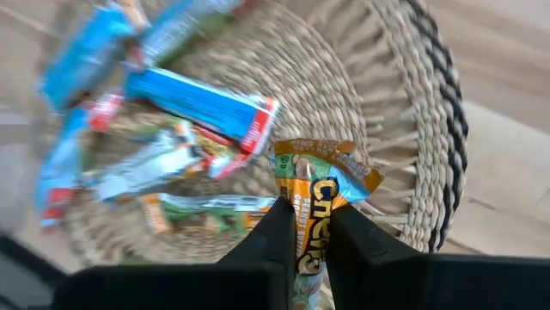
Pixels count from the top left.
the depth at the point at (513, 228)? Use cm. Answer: about 18.9 centimetres
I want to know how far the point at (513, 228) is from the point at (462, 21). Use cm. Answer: about 14.3 centimetres
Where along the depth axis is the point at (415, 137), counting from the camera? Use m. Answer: about 0.193 metres
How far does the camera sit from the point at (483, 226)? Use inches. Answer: about 7.6 inches
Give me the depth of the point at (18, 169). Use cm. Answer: about 29.7 centimetres
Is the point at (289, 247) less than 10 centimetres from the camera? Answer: yes
